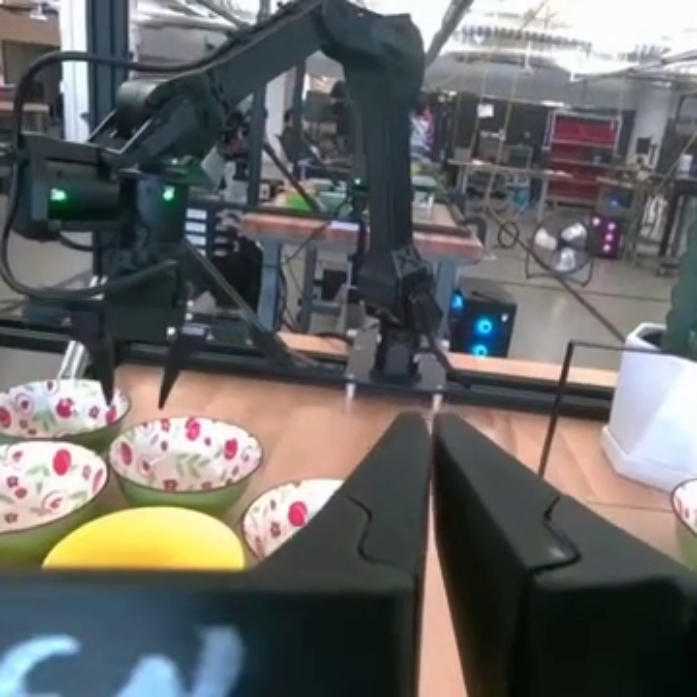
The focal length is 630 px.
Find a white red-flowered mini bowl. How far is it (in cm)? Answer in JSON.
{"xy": [182, 457], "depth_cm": 52.8}
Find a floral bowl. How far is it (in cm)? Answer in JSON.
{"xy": [6, 500], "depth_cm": 45.3}
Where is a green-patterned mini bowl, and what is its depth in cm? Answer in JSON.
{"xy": [49, 409], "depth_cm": 55.7}
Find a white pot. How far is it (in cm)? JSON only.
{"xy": [686, 403], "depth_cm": 58.0}
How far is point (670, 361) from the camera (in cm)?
57.6
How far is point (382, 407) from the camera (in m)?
0.742
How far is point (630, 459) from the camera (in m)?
0.632
